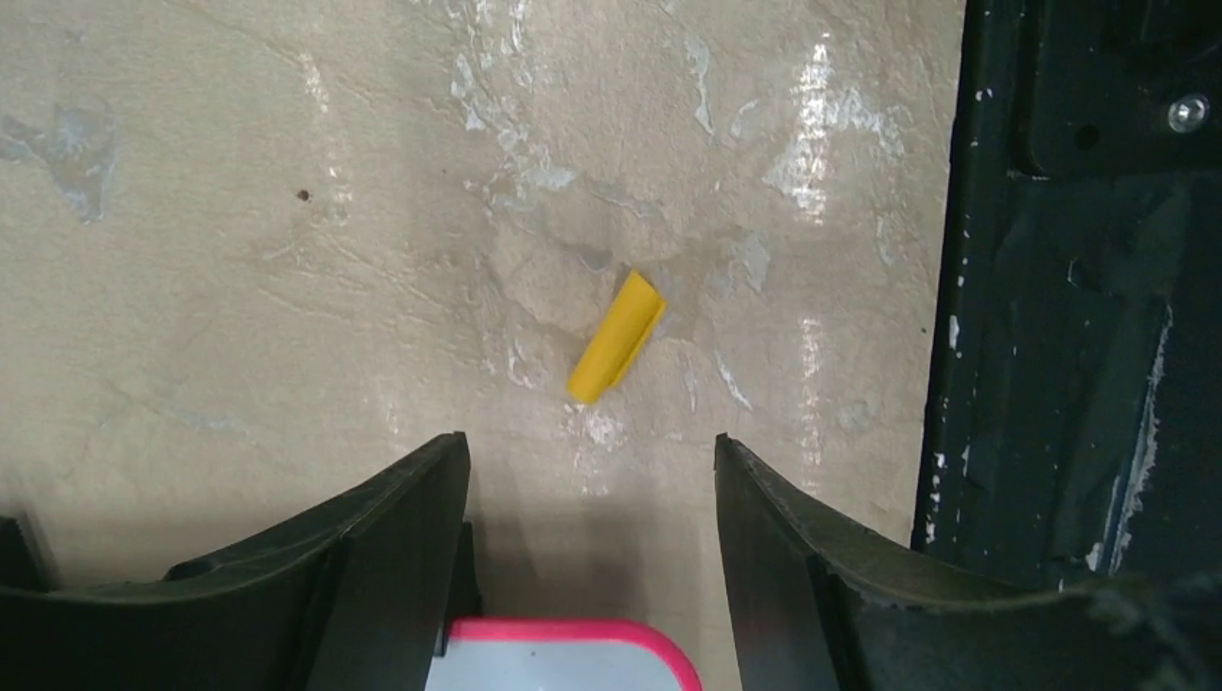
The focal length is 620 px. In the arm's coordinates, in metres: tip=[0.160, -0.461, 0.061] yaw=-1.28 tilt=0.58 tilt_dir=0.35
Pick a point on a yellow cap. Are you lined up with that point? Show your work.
Yellow cap: pixel (639, 305)
Going straight down, the gripper lands at: (598, 395)
Error right in the image ≈ 0.012 m
Error up in the image ≈ 0.029 m
Image right, in the arm's axes = (cos(yaw), sin(yaw)) = (cos(-1.28), sin(-1.28)) = (0.287, -0.958)
Image up, in the arm's axes = (-sin(yaw), cos(yaw)) = (0.958, 0.287)
Move = error right × image right + error up × image up = 0.012 × (0.287, -0.958) + 0.029 × (0.958, 0.287) = (0.031, -0.003) m
Target = tip + move = (0.160, -0.461) + (0.031, -0.003) = (0.191, -0.464) m
Distance to move = √(0.031² + (-0.003)²) = 0.031 m
Lined up (within 0.02 m)? 0.031 ≥ 0.02, so no
